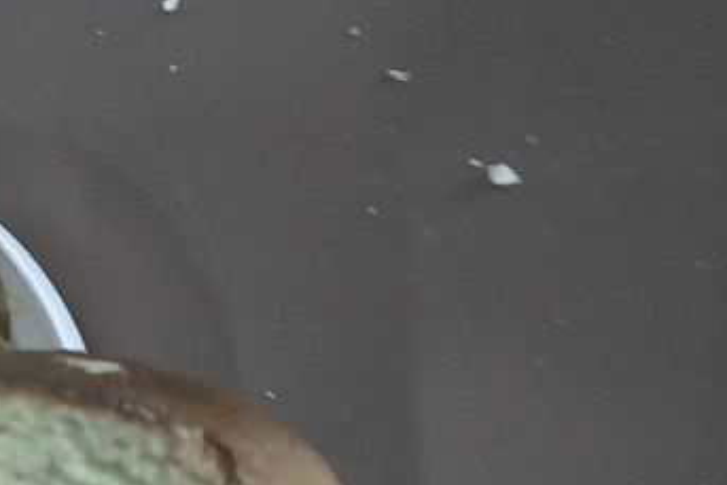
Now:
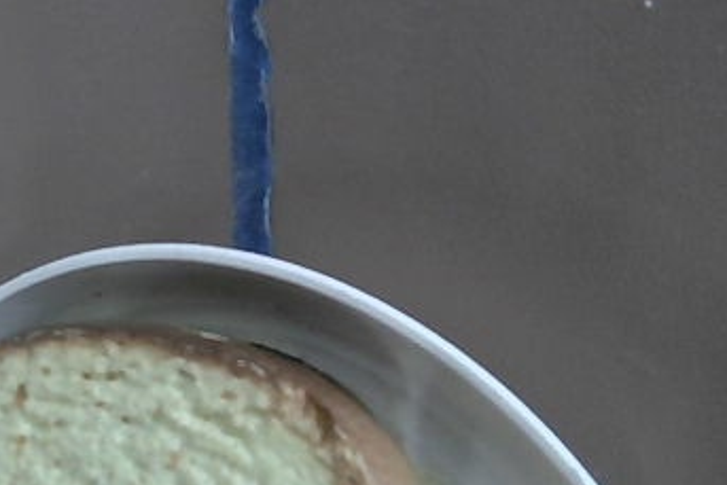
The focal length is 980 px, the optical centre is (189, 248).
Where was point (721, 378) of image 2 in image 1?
[139, 237]
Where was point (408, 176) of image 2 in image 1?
[10, 131]
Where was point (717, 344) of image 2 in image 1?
[137, 218]
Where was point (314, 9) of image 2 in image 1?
out of view
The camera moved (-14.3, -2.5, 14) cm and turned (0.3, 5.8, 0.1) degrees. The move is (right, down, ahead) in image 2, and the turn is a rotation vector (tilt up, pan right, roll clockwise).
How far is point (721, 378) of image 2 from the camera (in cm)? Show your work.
Match in image 1: (139, 237)
Lens distortion: small
Corrected for the turn = (139, 237) rotated by (-0.3, -5.8, -0.1) degrees = (39, 242)
Parallax in x = 39 - 721 = -682 px
Pixels from centre = 39 - 189 = -150 px
Depth = (focal length * move right - pixels from centre * move ahead) / parallax = (980 * (-14.3) - (-150) * 14) / (-682) = (-14014 - (-2100)) / (-682) = -11914 / (-682) = 17.5 cm
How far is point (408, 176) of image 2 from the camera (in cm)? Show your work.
Match in image 1: (10, 131)
Lens distortion: small
Corrected for the turn = (10, 131) rotated by (-0.3, -5.8, -0.1) degrees = (-95, 134)
Parallax in x = -95 - 408 = -503 px
Pixels from centre = -95 - 189 = -284 px
Depth = (focal length * move right - pixels from centre * move ahead) / parallax = (980 * (-14.3) - (-284) * 14) / (-503) = (-14014 - (-3976)) / (-503) = -10038 / (-503) = 20.0 cm
